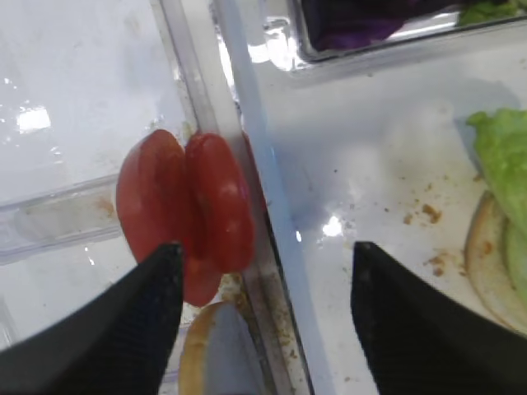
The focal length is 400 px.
The lateral correction needed for the lettuce seen at 500,144 is to the right.
From the fingertips, the distance to the red tomato slice seen at 216,178 comes to 5.2 centimetres.
From the viewpoint of this photo, the lettuce seen at 500,144 is 17.5 centimetres away.
